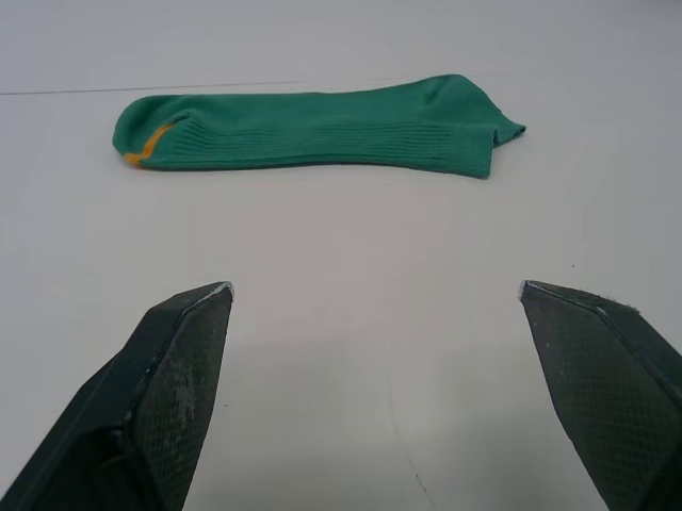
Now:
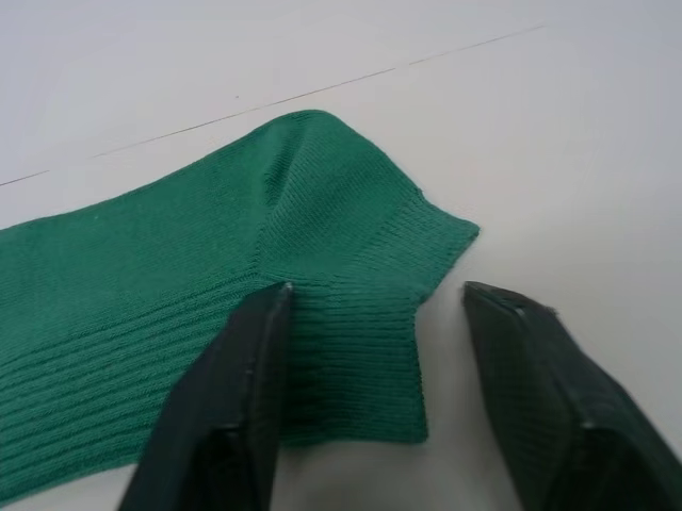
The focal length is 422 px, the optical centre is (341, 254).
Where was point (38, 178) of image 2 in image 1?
[289, 86]
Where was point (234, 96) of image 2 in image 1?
[399, 73]
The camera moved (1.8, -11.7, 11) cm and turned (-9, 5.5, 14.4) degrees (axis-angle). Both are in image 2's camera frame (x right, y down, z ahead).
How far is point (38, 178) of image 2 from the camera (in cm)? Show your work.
Same point in image 1: (289, 86)
Lens distortion: small
With the camera's turn undone = (289, 86) rotated by (9, -5.5, -14.4) degrees = (188, 25)
Disparity in y = 25 - 178 = -153 px
Pixels from centre = 25 - 254 = -229 px
Depth = (focal length * move down - pixels from centre * move ahead) / disparity = (422 * (-11.7) - (-229) * 11) / (-153) = (-4937.4 - (-2519)) / (-153) = -2418.4 / (-153) = 15.8 cm
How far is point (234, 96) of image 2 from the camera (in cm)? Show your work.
Same point in image 1: (399, 73)
Lens distortion: small
With the camera's turn undone = (399, 73) rotated by (9, -5.5, -14.4) degrees = (302, -15)
Disparity in y = -15 - 96 = -111 px
Pixels from centre = -15 - 254 = -269 px
Depth = (focal length * move down - pixels from centre * move ahead) / disparity = (422 * (-11.7) - (-269) * 11) / (-111) = (-4937.4 - (-2959)) / (-111) = -1978.4 / (-111) = 17.8 cm
